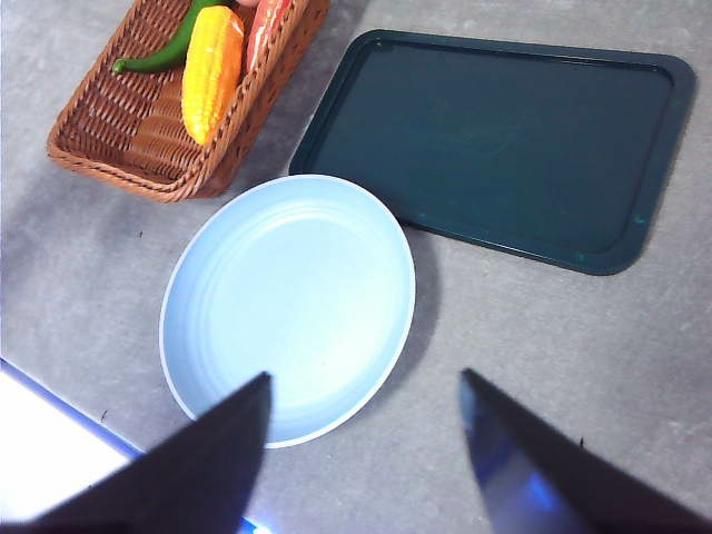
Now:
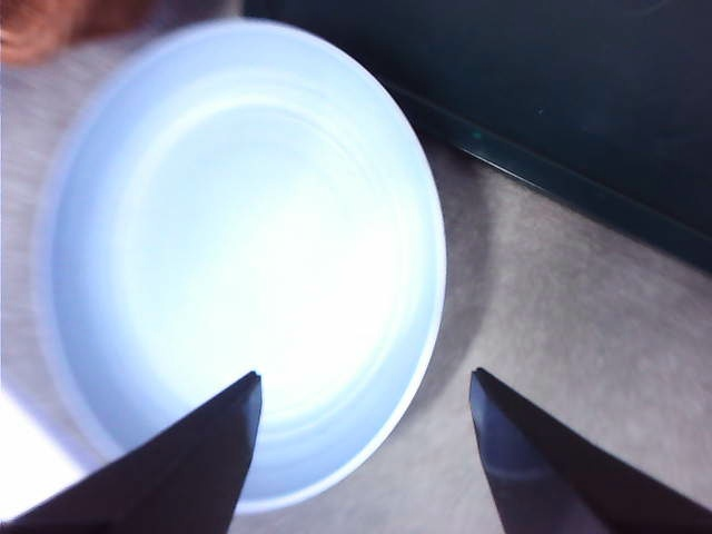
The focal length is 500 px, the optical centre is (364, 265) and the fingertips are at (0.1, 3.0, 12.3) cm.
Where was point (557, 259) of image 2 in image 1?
[474, 270]
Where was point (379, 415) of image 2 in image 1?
[376, 376]
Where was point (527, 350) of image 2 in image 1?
[466, 321]
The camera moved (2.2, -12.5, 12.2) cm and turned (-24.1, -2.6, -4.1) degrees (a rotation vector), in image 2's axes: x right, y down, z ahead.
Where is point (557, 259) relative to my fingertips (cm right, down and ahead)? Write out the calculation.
Match in image 1: (474, 270)
Lens distortion: small
Without the rotation = (474, 270) rotated by (24.1, 2.6, 4.1) degrees = (517, 56)
Disparity in y = 56 − 259 = -203 px
Pixels from centre = 56 − 265 = -209 px
Depth = (focal length × move down − pixels from centre × move ahead) / disparity = (500 × (-12.5) − (-209) × 12.2) / (-203) = (-6250 − (-2549.8)) / (-203) = -3700.2 / (-203) = 18.2 cm
Right of the camera = (x − centre x) × depth / focal length = (557 − 364) × 18.2 / 500 = 7.0 cm
Down from the camera = (y − centre y) × depth / focal length = (259 − 265) × 18.2 / 500 = -0.2 cm
Offset = (right, down, depth) − fingertips = (7.0, -0.2, 18.2) − (0.1, 3.0, 12.3) = (6.9, -3.2, 5.9) cm
Would the fingertips close on that exact spot? no
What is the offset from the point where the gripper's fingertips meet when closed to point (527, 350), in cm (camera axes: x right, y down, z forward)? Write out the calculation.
Match in image 1: (466, 321)
Lens distortion: small
Without the rotation = (466, 321) rotated by (24.1, 2.6, 4.1) degrees = (498, 114)
Disparity in y = 114 − 350 = -236 px
Pixels from centre = 114 − 265 = -151 px
Depth = (focal length × move down − pixels from centre × move ahead) / disparity = (500 × (-12.5) − (-151) × 12.2) / (-236) = (-6250 − (-1842.2)) / (-236) = -4407.8 / (-236) = 18.7 cm
Right of the camera = (x − centre x) × depth / focal length = (527 − 364) × 18.7 / 500 = 6.1 cm
Down from the camera = (y − centre y) × depth / focal length = (350 − 265) × 18.7 / 500 = 3.2 cm
Offset = (right, down, depth) − fingertips = (6.1, 3.2, 18.7) − (0.1, 3.0, 12.3) = (6.0, 0.2, 6.4) cm
Would the fingertips close on that exact spot? no
